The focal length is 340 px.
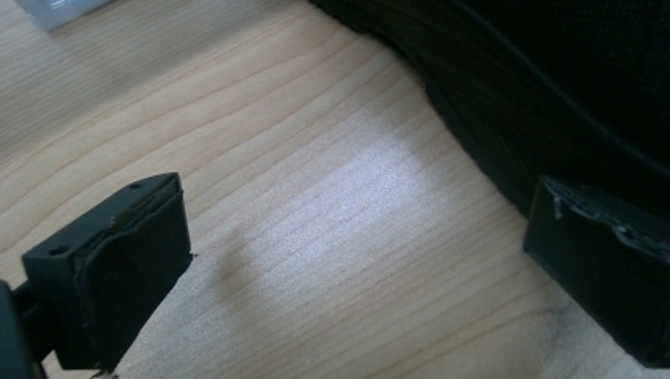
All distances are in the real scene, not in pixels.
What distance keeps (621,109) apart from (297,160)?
0.290ft

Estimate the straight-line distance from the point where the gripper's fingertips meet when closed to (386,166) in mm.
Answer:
14

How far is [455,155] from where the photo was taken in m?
0.118

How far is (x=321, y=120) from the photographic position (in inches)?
4.98

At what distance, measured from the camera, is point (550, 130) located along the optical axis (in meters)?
0.075

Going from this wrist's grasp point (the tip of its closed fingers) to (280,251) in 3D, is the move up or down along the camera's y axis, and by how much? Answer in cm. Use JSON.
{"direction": "down", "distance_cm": 1.8}

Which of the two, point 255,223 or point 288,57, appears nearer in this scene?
point 255,223

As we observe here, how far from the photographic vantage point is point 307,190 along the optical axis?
4.59 inches

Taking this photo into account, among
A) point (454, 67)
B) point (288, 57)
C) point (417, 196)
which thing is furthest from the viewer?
point (288, 57)

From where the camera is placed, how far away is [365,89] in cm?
13.0

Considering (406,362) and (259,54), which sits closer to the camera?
(406,362)

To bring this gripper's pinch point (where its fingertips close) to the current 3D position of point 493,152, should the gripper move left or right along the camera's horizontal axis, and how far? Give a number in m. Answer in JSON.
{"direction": "right", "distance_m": 0.033}

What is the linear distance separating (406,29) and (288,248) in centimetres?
8.2

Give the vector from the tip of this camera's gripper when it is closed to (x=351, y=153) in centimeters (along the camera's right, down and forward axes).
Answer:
(-0.4, -1.5, 0.9)

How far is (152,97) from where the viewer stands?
13.6 cm

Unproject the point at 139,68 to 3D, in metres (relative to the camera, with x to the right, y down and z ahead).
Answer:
(-0.081, -0.051, 0.142)

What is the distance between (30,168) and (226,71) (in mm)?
81

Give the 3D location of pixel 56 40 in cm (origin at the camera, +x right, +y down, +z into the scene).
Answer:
(-12.4, -6.7, 15.2)

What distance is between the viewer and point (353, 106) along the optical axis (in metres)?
0.128

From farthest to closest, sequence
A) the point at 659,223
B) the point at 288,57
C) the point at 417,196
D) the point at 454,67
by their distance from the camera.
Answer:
the point at 288,57 → the point at 417,196 → the point at 454,67 → the point at 659,223

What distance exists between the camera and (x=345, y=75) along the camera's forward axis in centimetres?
13.4

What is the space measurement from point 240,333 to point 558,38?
11.2 cm

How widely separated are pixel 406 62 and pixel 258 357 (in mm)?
116

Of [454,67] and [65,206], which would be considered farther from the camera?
[65,206]

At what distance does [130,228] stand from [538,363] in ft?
0.350

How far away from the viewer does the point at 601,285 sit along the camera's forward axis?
6.6 centimetres

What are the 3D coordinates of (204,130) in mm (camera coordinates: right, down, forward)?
(-49, -22, 128)
